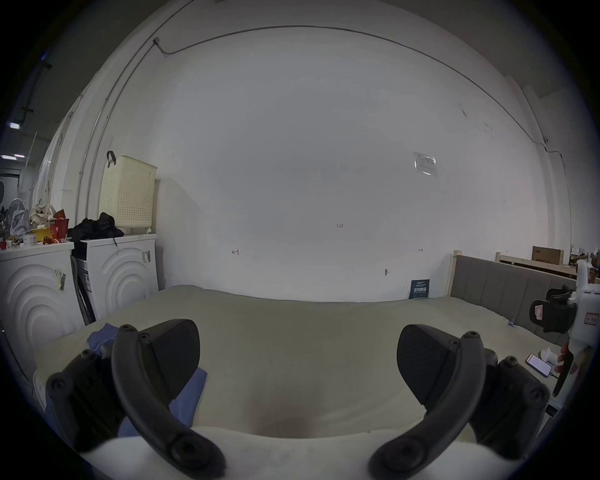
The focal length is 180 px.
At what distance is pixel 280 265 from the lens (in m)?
1.069

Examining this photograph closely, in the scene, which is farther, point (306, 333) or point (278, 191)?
point (278, 191)

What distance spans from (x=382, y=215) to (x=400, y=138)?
61.4 cm

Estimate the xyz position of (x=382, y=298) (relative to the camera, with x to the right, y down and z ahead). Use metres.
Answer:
(0.559, 0.394, 1.078)

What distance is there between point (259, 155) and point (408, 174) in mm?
1018

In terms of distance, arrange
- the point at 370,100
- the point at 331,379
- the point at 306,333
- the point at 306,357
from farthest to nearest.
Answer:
the point at 370,100 > the point at 306,333 > the point at 306,357 > the point at 331,379

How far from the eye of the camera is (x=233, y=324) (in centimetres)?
67.5

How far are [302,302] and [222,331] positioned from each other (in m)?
0.514

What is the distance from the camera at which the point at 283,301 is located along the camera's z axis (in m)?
1.012

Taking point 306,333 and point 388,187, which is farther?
point 388,187

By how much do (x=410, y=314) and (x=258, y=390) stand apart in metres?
0.834

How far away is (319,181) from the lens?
1.035 metres

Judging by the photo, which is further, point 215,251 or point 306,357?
point 215,251

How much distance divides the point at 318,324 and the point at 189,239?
987mm

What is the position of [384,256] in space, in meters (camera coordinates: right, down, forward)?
(0.543, 0.103, 1.065)

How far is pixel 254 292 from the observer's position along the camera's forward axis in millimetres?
1078

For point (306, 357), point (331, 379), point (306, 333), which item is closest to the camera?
point (331, 379)

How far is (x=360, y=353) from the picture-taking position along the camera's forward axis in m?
0.516

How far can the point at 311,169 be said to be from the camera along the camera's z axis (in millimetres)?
1030

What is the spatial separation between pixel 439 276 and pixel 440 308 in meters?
0.376

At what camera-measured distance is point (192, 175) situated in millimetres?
1039

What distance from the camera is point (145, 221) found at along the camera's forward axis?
0.921m

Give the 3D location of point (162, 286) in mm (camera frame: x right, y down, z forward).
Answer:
(-1084, 360, 1097)
